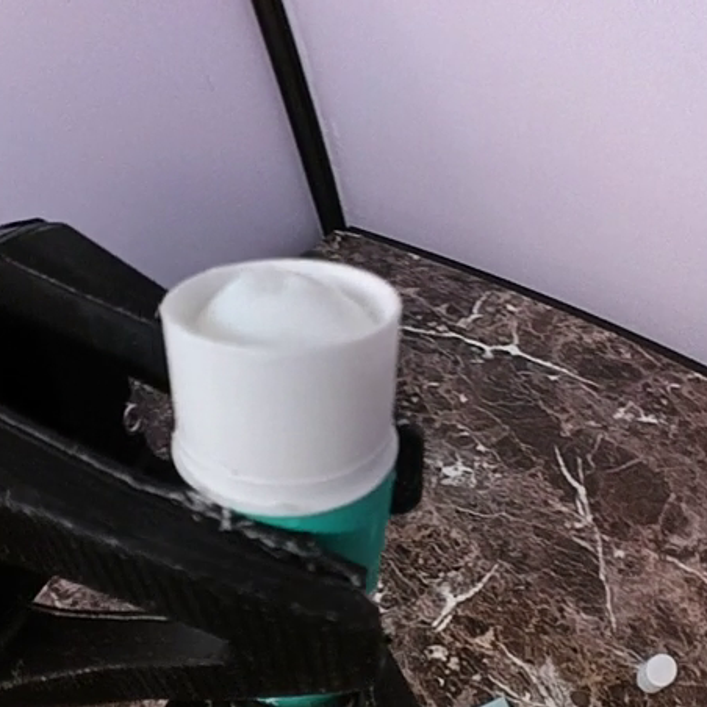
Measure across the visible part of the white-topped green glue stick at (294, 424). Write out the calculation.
Real span ≈ 2.1 cm
Edges: (176, 423), (393, 426)
Span in pixels = √((393 − 176)² + (426 − 423)²) = 217 px
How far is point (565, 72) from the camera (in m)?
0.397
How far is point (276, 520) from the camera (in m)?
0.048
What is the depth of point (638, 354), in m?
0.469
